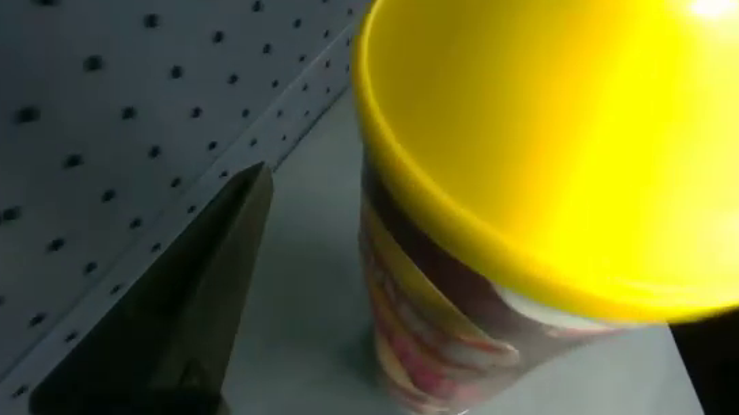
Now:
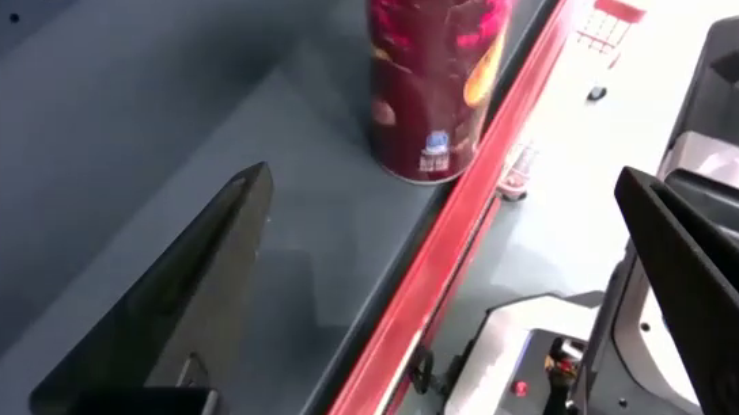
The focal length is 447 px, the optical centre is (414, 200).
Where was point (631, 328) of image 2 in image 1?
out of view
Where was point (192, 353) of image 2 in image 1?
on the gripper
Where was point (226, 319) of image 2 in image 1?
on the gripper
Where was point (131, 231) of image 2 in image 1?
out of view
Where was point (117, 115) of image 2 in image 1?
out of view
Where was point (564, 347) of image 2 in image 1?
out of view
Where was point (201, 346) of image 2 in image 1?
on the gripper
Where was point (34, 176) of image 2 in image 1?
out of view
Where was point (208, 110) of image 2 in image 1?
out of view
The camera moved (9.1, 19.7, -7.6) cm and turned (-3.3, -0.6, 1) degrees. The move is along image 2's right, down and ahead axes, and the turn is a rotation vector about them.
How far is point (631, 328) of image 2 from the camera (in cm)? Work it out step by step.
Same point in image 1: out of view, so can't triangulate
Depth by eye ≈ 35.6 cm
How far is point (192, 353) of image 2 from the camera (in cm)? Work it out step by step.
Same point in image 1: it moves with the camera, so can't triangulate
Depth by eye ≈ 7.9 cm
